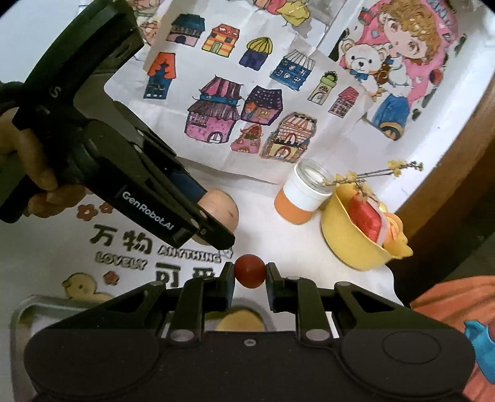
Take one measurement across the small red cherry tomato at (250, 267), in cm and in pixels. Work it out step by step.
True span ≈ 2.2 cm
Edges: (250, 254), (250, 288)
Span in pixels = 288 − 254 = 34 px
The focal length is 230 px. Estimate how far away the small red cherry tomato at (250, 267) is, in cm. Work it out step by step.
Distance = focal length × true span ÷ span in pixels = 230 × 2.2 ÷ 34 = 14.9 cm
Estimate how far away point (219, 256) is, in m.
0.32
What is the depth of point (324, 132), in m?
0.39
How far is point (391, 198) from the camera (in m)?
0.51
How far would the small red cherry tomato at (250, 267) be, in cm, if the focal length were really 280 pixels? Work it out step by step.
Distance = focal length × true span ÷ span in pixels = 280 × 2.2 ÷ 34 = 18.1 cm
